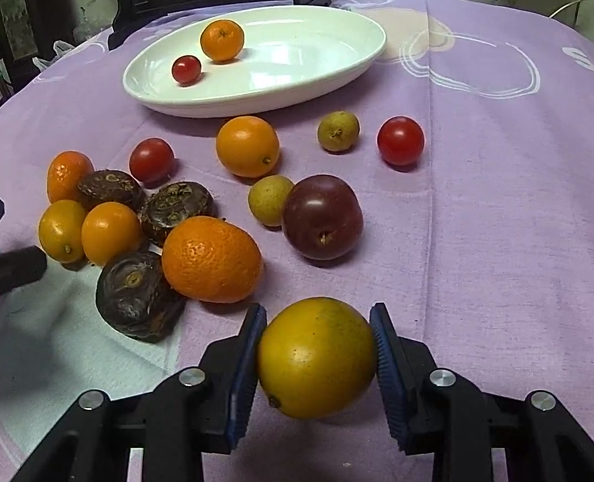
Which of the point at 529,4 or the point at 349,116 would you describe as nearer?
the point at 349,116

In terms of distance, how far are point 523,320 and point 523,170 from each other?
107 mm

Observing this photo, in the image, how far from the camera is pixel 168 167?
21.2 cm

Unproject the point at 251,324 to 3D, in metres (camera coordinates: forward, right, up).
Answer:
(0.103, -0.014, -0.026)

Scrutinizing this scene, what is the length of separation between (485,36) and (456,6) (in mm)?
122

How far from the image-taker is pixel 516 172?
7.29 inches

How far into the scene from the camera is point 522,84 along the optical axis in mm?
245

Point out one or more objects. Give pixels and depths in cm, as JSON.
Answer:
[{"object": "yellow-orange fruit", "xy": [317, 359], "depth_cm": 9.0}, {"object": "dark purple plum", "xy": [323, 216], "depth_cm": 15.0}, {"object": "cherry tomato", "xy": [186, 69], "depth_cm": 28.3}, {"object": "purple tablecloth", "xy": [541, 236], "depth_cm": 15.5}, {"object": "white plate", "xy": [317, 79], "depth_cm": 21.6}]

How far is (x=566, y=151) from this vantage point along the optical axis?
190 mm

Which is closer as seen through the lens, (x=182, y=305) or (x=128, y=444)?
(x=128, y=444)

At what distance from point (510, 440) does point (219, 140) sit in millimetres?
200

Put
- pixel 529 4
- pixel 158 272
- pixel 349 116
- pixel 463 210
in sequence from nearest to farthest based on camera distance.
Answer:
pixel 158 272 < pixel 463 210 < pixel 349 116 < pixel 529 4

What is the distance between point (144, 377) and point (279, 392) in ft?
0.276

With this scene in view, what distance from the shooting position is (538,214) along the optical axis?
164 mm

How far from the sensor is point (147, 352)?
0.148 metres

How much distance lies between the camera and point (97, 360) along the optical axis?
0.146 metres

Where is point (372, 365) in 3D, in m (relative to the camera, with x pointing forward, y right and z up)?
(0.098, 0.022, -0.038)

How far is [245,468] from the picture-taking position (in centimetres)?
11.3
